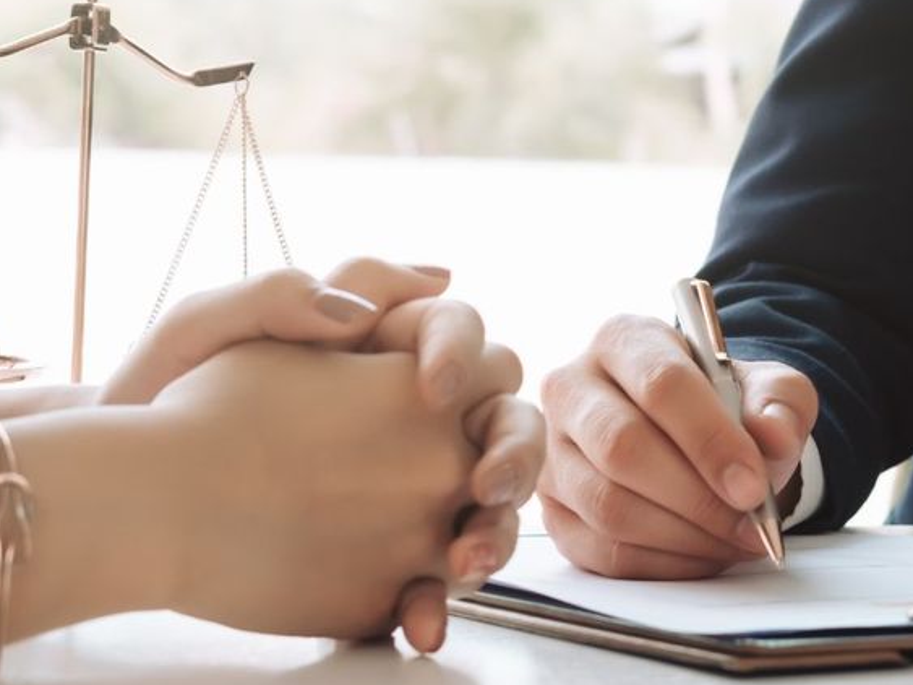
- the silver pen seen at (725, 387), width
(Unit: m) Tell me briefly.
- Just about 0.01 meters.
